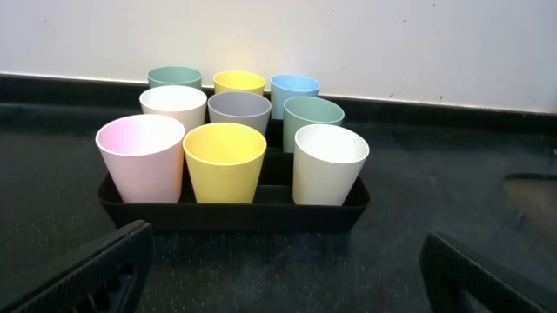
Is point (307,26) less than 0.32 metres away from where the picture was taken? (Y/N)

N

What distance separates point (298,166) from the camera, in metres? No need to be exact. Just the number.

0.29

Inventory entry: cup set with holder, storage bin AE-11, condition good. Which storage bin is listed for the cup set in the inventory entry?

The cup set is listed in storage bin AE-11.

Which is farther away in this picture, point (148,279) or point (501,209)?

point (501,209)

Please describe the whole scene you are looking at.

Several cups in pastel and pale colours, including pink, yellow, white, green and blue, stand in rows in a black holder. The holder rests on a dark surface with a pale wall behind it. Parts of your dark gripper show at the lower left and lower right.

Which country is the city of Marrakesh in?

Morocco

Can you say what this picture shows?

It shows a group of plain, colourful cups standing in a black holder on a dark surface, with the tips of a gripper in view.

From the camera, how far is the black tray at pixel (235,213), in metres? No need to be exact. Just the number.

0.28

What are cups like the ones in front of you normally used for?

Cups are normally used for holding drinks.

